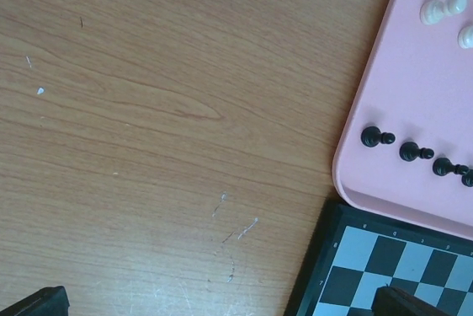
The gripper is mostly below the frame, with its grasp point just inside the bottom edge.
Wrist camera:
1. How big is the sideways gap from the hand to the black pawn at 371,136, and which way? (Unit: millimetres) Use a full sentence.
To line the gripper up with the black pawn at 371,136, it needs to move 112 millimetres to the right.
2. Tell me the up/down offset of the black pawn at 371,136 relative to the end effector's line of sight in the wrist image. (Unit: millimetres) Use a full sentence.
In the eye-in-hand camera, the up/down gap between the gripper's aim and the black pawn at 371,136 is 5 millimetres up.
3. How far am I from the board at 360,252, measured at the fingertips? (Unit: millimetres) Use a full sentence.
Measured at the fingertips, my distance to the board at 360,252 is 196 millimetres.
4. fingertips to the black pawn at 371,136, forward component along the tool axis only? (Unit: millimetres) Use a full sentence.
The along-axis distance from the fingertips to the black pawn at 371,136 works out to 166 millimetres.
